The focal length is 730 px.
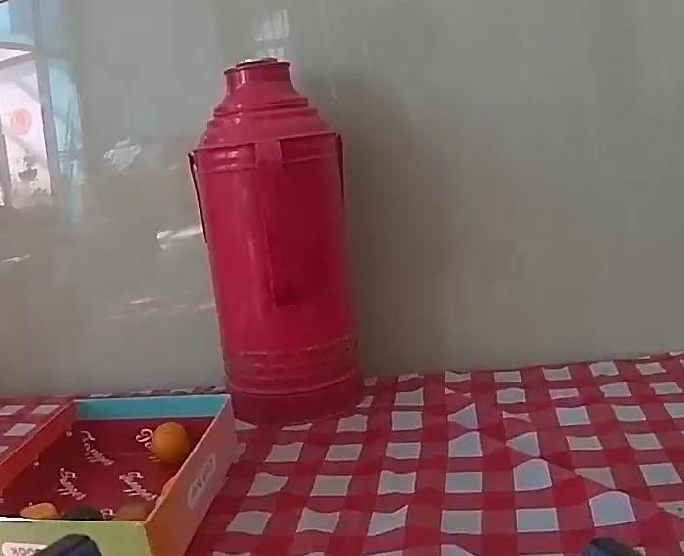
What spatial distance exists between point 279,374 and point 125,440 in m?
0.17

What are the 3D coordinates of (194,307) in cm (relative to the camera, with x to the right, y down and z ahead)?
(-17.7, 3.3, 87.5)

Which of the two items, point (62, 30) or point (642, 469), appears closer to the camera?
point (642, 469)

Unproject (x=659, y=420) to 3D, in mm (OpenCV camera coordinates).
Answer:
(297, 127, 630)

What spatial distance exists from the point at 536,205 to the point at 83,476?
55.5cm

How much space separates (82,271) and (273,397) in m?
0.33

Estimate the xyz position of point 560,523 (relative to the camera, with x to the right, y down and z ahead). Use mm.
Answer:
(156, 172, 484)

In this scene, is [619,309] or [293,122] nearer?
[293,122]

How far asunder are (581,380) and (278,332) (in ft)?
1.07

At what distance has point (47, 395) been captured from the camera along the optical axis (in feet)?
2.88

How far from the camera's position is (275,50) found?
810 mm

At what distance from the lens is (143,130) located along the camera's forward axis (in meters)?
0.85

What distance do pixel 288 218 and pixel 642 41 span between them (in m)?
0.45

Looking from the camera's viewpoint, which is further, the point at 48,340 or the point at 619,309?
the point at 48,340

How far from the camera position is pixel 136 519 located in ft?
1.77

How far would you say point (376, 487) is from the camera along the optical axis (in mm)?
570

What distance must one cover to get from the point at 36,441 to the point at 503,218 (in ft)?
1.77

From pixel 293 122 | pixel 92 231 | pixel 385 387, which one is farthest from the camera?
pixel 92 231

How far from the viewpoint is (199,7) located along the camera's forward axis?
2.662 feet

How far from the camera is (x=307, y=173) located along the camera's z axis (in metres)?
0.69

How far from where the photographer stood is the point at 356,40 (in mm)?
797

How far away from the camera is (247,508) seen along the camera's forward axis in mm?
557

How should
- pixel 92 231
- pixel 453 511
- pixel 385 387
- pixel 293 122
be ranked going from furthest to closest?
pixel 92 231, pixel 385 387, pixel 293 122, pixel 453 511
